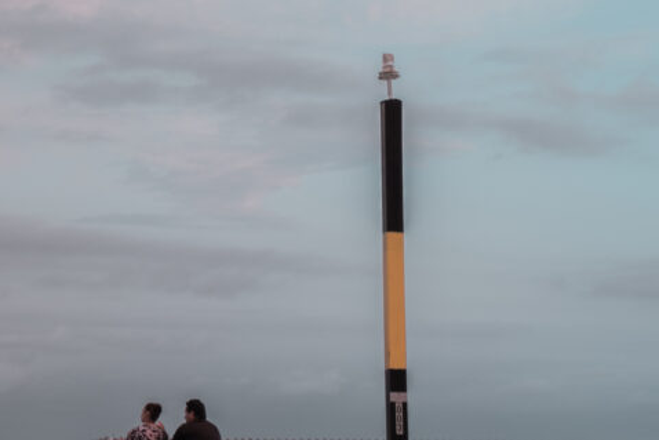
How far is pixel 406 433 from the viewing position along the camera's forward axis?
18.0 m

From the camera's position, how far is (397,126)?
18541 mm

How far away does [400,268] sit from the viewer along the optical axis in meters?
18.3

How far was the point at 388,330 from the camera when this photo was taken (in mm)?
18174
